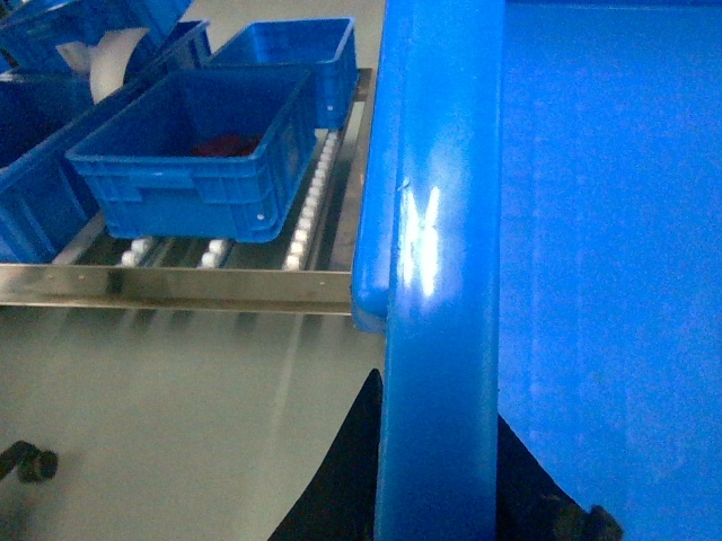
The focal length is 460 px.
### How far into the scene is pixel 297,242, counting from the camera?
Approximately 33.0 in

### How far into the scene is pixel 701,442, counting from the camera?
Approximately 8.2 in

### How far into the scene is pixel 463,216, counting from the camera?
Approximately 2.7 in

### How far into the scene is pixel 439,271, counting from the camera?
Approximately 2.6 in

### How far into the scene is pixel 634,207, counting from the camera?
Approximately 9.1 in

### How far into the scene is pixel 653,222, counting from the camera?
Approximately 9.0 in

